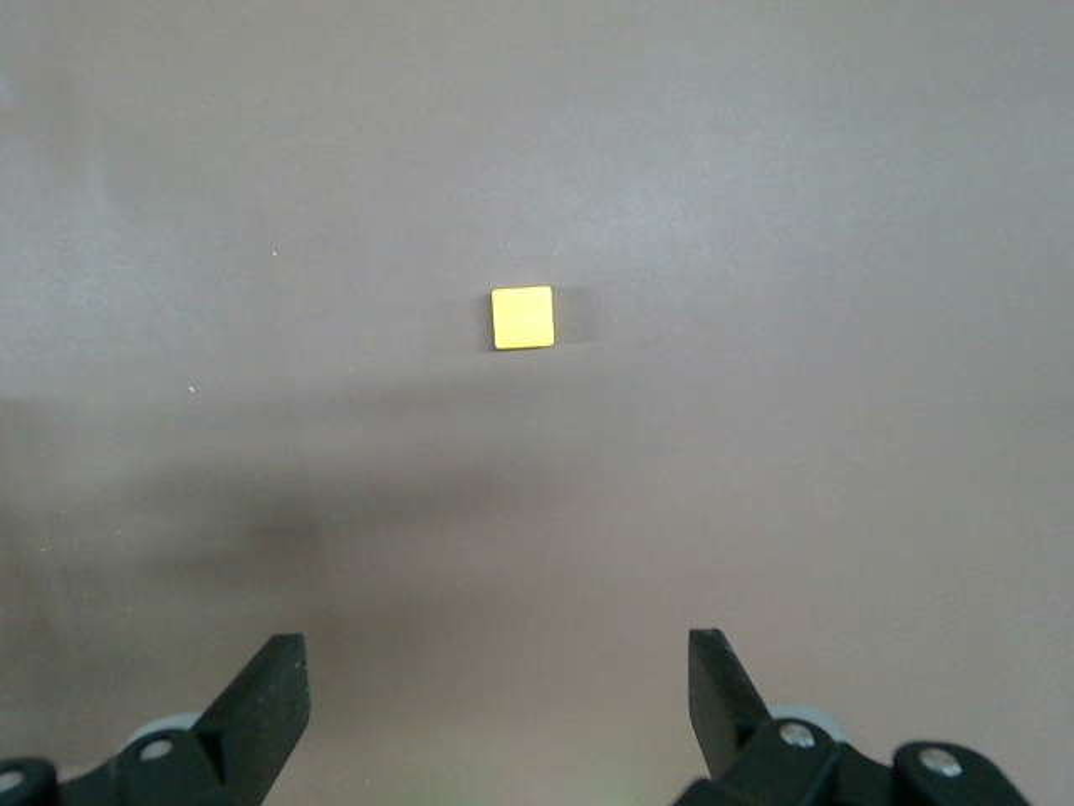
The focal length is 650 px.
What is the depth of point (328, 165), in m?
0.573
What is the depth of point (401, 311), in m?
0.595
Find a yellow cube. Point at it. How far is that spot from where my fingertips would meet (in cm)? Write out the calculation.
Where the fingertips would meet: pixel (498, 642), depth ≈ 16.4 cm
Yellow cube: pixel (524, 323), depth ≈ 55.3 cm
Forward = object depth - fingertip depth = 55.3 - 16.4 = 38.9 cm
Right of the fingertips ≈ -0.3 cm
Down from the fingertips ≈ -13.0 cm
Straight-line distance = √(forward² + right² + down²) = √(38.9² + (-0.3)² + (-13.0)²) = 41.0 cm
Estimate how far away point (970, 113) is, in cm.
55.7
